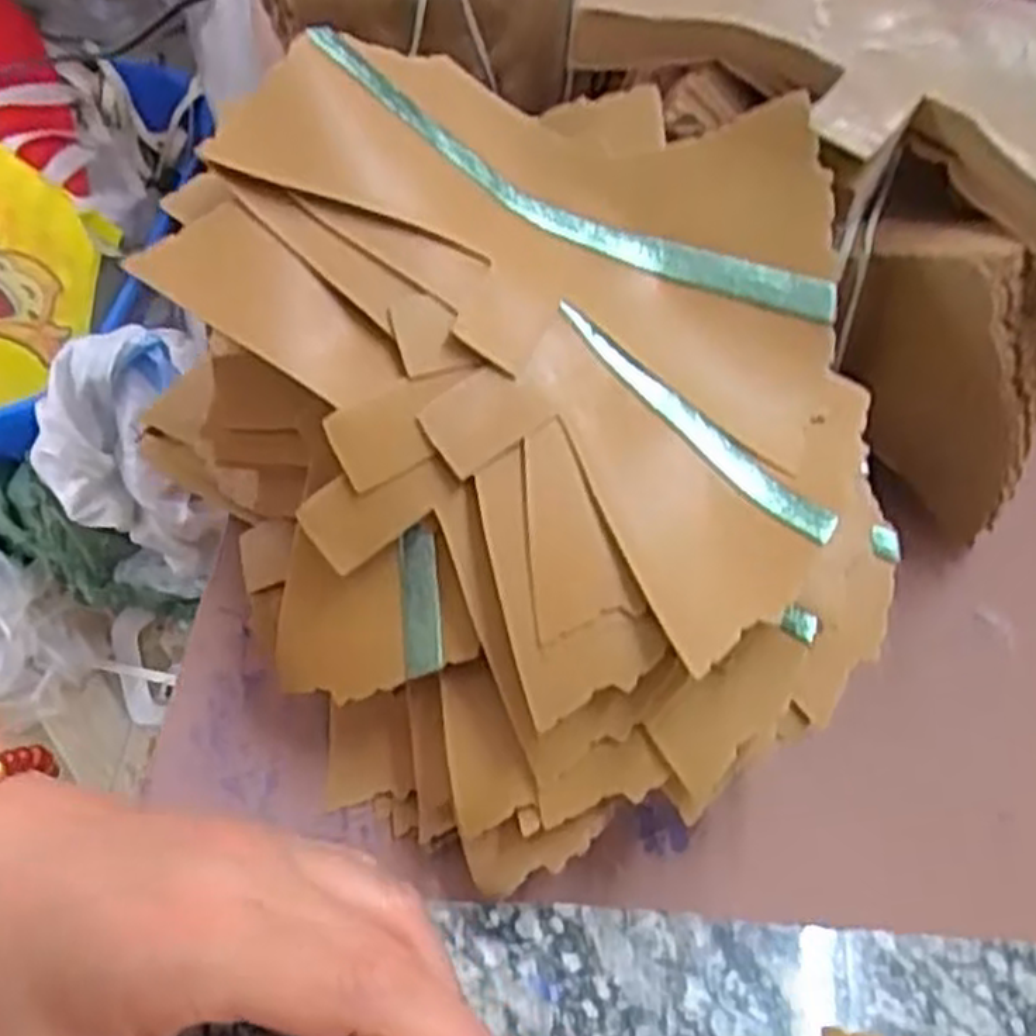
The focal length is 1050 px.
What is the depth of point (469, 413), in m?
0.240
